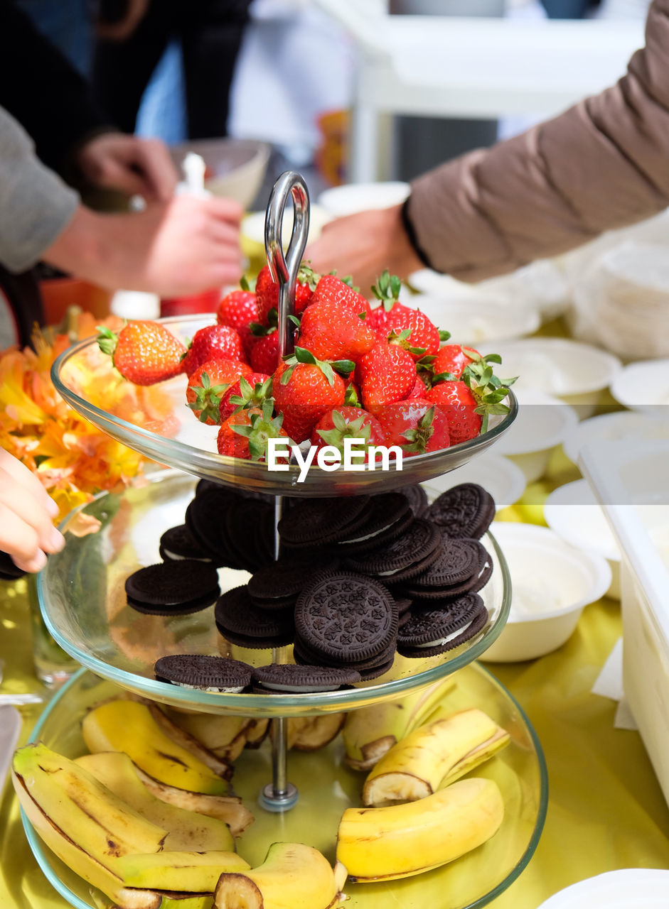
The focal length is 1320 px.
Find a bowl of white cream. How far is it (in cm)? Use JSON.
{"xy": [544, 591], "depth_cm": 76.8}
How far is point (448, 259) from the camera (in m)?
0.992
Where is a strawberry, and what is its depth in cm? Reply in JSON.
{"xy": [306, 392], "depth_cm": 55.4}
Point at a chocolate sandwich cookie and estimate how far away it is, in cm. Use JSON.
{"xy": [302, 678], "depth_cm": 53.5}
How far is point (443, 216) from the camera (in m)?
0.968
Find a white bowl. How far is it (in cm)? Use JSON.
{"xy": [558, 369], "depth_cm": 111.5}
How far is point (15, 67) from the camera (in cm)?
135.6
